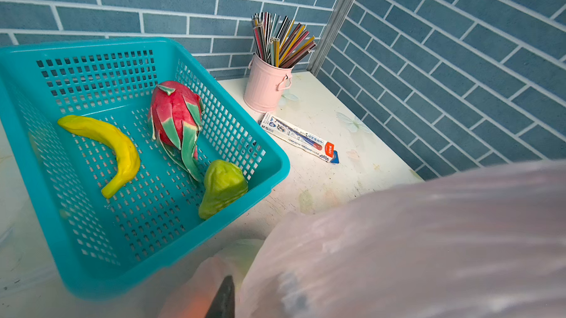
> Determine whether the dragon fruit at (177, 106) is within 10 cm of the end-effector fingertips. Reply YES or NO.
NO.
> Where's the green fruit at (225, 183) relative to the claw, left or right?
Left.
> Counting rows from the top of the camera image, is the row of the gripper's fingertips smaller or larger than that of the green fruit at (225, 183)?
Larger.
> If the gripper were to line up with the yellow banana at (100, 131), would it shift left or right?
Left.
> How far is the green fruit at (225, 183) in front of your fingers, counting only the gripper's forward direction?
Roughly 19.5 cm.
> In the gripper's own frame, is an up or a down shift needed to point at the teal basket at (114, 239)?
Down.
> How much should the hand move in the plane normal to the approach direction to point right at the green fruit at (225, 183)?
4.4 cm left, 7.2 cm down.
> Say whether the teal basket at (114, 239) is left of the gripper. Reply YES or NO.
YES.
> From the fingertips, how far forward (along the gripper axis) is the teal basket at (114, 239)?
Roughly 14.5 cm.
